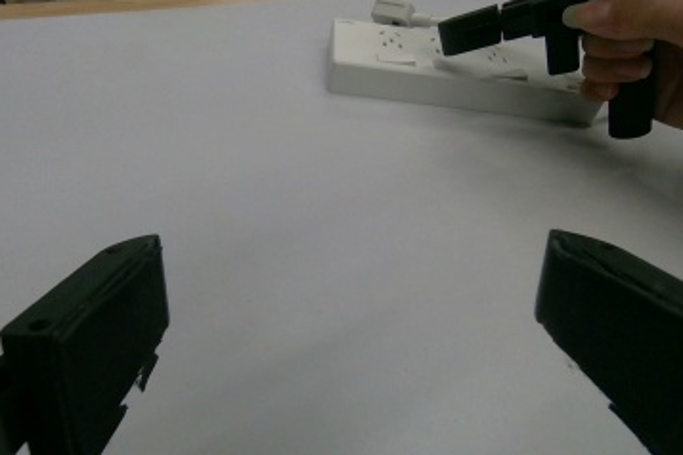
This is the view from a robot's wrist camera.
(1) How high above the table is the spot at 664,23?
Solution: 93 millimetres
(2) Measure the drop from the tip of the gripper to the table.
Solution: 71 millimetres
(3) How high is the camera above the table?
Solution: 157 millimetres
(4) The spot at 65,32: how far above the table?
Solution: 0 millimetres
